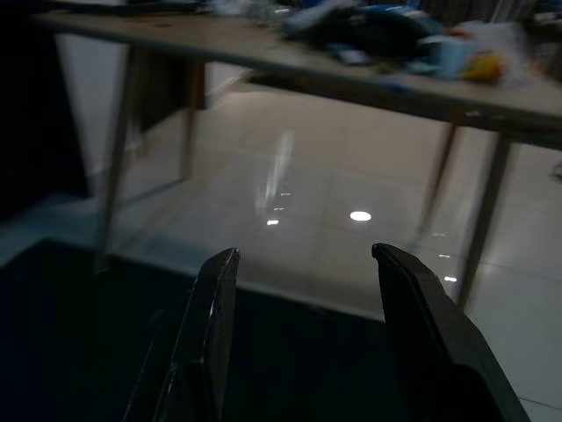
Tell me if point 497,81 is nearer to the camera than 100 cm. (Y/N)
Y
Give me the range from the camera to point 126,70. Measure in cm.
~84.0 cm
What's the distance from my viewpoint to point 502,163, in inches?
~29.8 in
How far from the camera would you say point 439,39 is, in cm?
~73.3 cm
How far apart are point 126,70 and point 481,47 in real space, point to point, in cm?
~78.1 cm
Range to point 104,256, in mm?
~1085 mm
